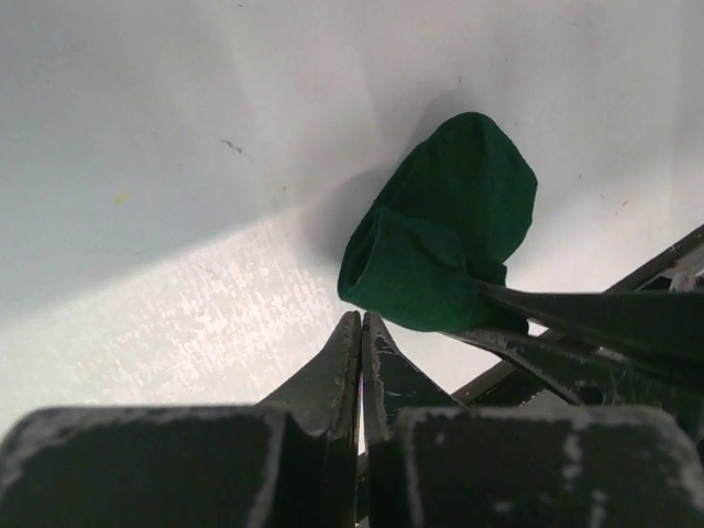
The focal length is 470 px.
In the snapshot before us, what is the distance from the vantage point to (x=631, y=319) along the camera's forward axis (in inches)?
5.72

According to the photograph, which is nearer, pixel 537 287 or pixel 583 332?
pixel 583 332

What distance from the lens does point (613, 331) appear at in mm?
149

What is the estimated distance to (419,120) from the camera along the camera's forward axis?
208 mm

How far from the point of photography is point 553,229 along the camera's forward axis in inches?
10.64

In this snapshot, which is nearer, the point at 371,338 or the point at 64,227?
the point at 371,338

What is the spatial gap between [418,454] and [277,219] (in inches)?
6.53

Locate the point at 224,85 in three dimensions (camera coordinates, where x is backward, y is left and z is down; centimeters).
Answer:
(-16.8, 4.5, -6.3)

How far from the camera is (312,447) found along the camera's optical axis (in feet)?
0.139

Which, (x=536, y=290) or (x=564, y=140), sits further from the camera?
(x=536, y=290)

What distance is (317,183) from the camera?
0.194 m

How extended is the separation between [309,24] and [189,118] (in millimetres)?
56

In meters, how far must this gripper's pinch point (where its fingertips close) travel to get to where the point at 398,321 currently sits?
0.046

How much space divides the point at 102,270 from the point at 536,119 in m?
0.210

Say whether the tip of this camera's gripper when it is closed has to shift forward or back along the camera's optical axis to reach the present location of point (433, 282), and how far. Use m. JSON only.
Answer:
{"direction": "forward", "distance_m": 0.034}

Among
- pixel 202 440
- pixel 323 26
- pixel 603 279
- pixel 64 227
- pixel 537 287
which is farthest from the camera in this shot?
pixel 603 279

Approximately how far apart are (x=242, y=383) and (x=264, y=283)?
4.6 centimetres

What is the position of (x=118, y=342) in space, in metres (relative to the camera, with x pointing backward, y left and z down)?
(-0.176, 0.086, 0.029)

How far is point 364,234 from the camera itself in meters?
0.200

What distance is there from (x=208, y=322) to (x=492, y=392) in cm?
18.8

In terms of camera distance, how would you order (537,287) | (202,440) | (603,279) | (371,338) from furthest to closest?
(603,279)
(537,287)
(371,338)
(202,440)

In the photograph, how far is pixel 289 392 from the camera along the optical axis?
0.086 meters

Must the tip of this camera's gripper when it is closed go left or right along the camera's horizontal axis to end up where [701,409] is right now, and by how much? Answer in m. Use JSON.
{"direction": "right", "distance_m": 0.085}

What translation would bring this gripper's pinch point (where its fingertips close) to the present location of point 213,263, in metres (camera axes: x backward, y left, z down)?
(-0.035, 0.056, -0.019)

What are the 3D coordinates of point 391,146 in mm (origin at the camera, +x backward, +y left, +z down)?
(-205, -17, -51)

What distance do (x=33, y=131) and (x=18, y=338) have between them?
2.69 inches

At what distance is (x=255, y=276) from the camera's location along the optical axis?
0.635 ft
